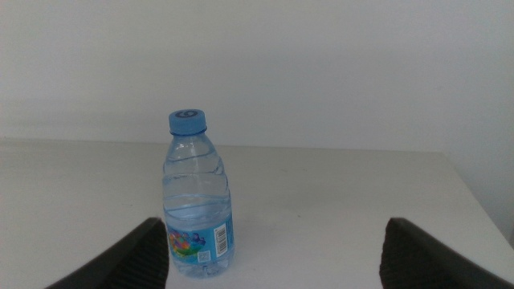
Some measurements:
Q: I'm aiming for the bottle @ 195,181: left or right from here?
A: left
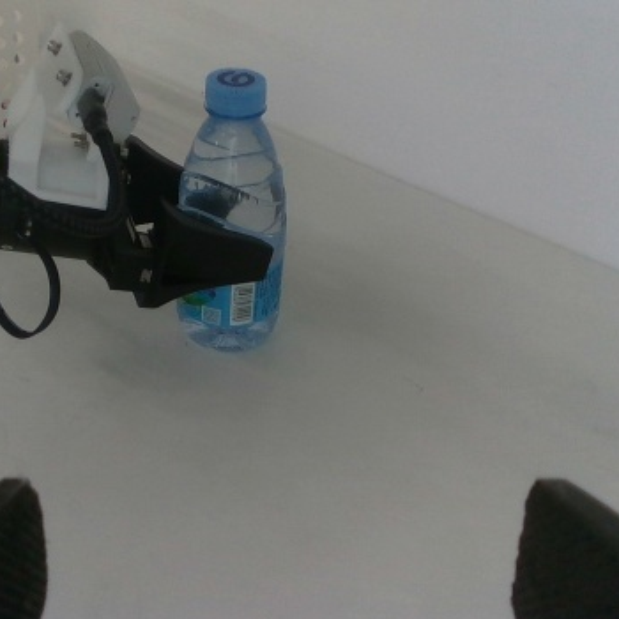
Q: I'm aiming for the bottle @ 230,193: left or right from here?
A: left
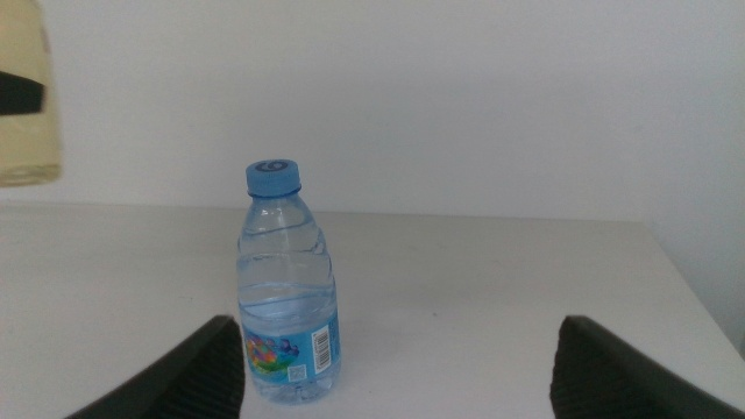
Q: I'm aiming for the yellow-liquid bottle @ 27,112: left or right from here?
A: left
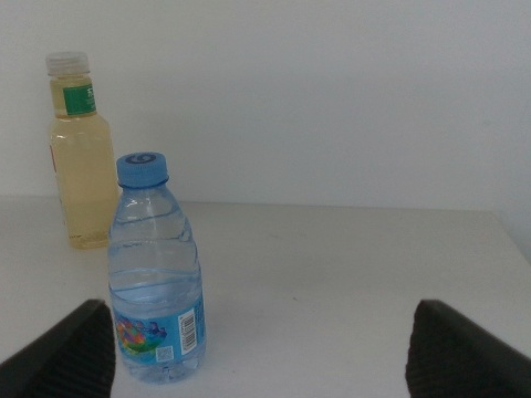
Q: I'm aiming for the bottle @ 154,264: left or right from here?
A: left
